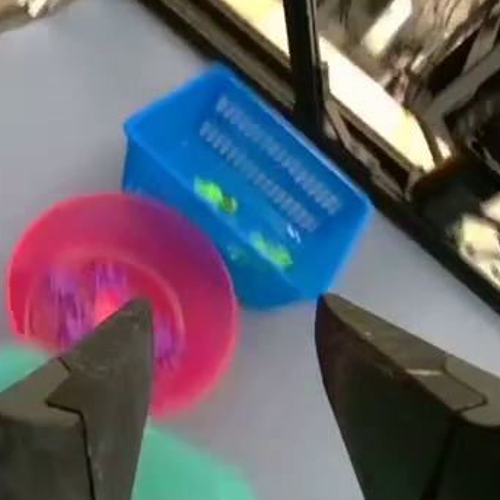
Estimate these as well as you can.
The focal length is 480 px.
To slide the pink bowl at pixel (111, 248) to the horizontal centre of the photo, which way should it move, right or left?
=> Right.
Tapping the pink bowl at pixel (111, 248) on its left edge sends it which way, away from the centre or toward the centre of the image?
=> Toward the centre.
